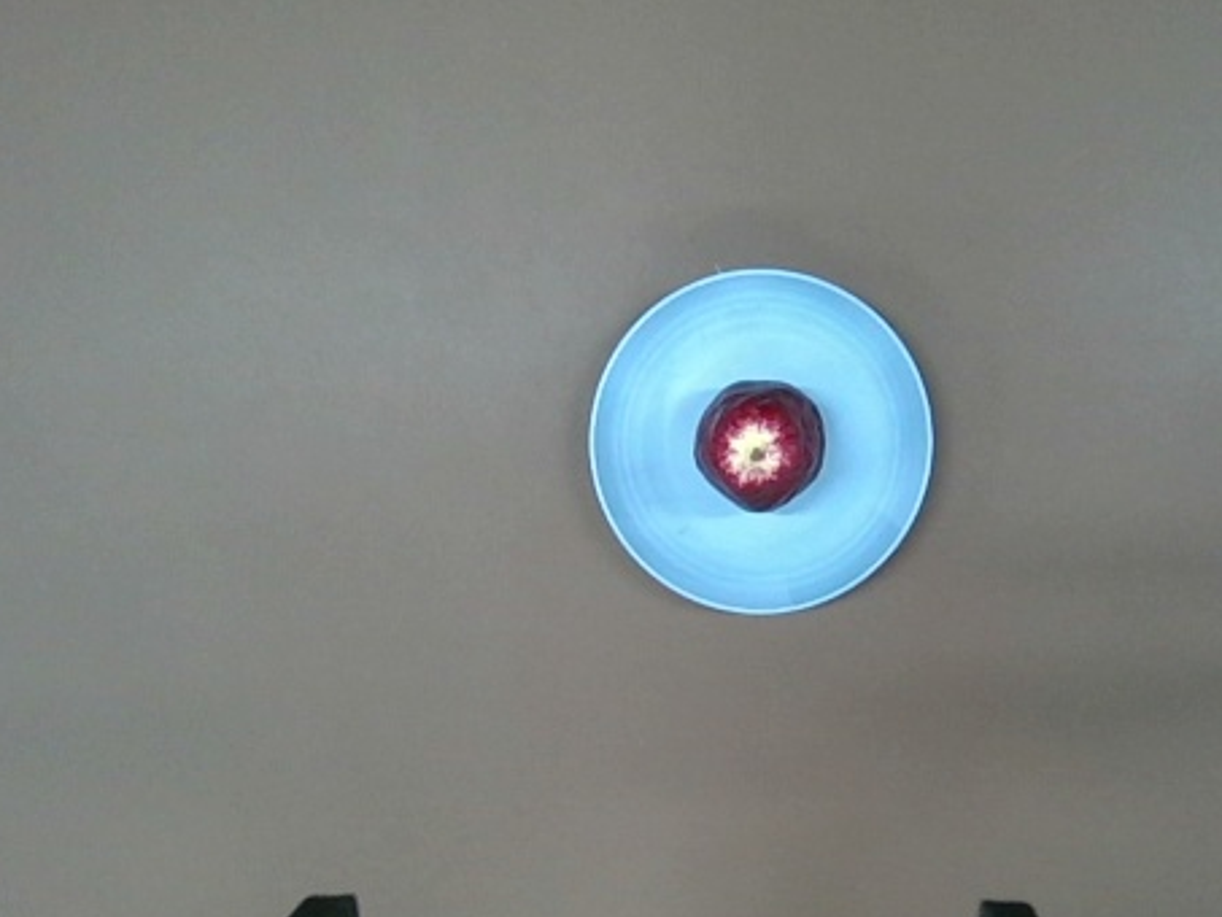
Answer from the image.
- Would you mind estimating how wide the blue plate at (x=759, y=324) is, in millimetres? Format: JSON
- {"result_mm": 199}
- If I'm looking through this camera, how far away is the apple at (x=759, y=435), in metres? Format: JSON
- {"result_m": 0.548}
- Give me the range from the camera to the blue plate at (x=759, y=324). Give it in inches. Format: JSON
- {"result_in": 24.2}
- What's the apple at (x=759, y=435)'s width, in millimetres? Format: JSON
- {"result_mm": 68}
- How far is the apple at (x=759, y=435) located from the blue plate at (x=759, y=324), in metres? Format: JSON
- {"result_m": 0.099}
